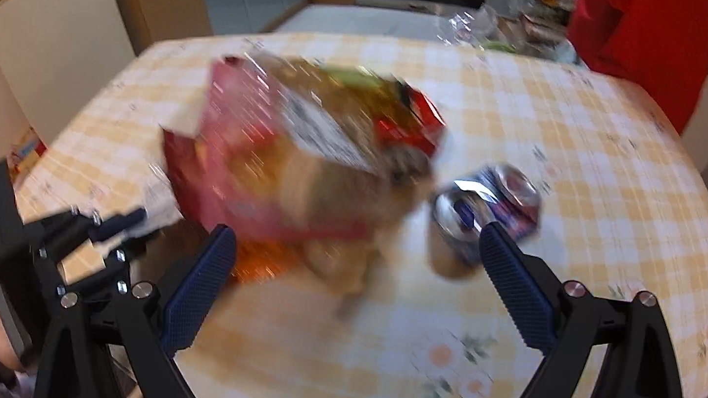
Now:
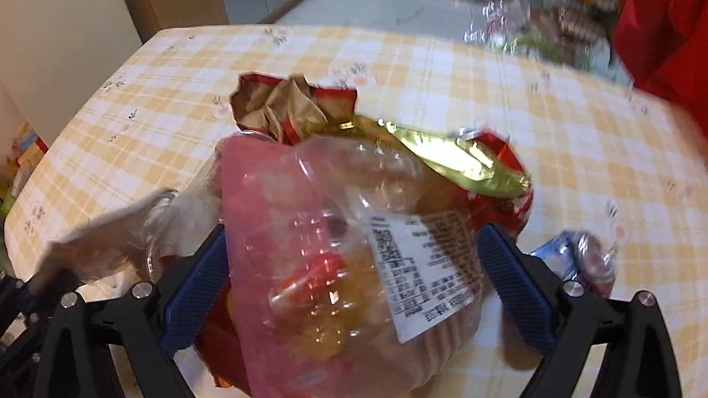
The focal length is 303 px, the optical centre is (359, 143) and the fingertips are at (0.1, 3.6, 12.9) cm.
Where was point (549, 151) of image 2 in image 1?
[478, 111]
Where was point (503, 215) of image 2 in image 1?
[415, 140]
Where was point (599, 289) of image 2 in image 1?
[524, 212]
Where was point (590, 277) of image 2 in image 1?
[511, 199]
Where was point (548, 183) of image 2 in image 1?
[474, 132]
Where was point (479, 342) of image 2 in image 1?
[407, 250]
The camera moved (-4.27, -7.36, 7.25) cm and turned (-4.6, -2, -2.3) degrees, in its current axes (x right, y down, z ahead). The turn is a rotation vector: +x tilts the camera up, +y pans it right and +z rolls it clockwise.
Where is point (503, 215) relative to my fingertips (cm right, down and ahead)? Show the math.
In image 1: (415, 140)
Lens distortion: too large to triangulate
Depth ≈ 18.2 cm
Right of the camera ≈ 9.6 cm
Down from the camera ≈ 4.8 cm
From the fingertips = (right, down, depth) - fingertips = (9.6, 4.8, 18.2) - (0.1, 3.6, 12.9) = (9.5, 1.2, 5.3) cm
Between the fingers? no
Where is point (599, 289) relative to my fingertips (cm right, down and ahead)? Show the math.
In image 1: (524, 212)
Lens distortion: too large to triangulate
Depth ≈ 16.9 cm
Right of the camera ≈ 20.1 cm
Down from the camera ≈ 12.2 cm
From the fingertips = (right, down, depth) - fingertips = (20.1, 12.2, 16.9) - (0.1, 3.6, 12.9) = (20.0, 8.6, 4.0) cm
Between the fingers? no
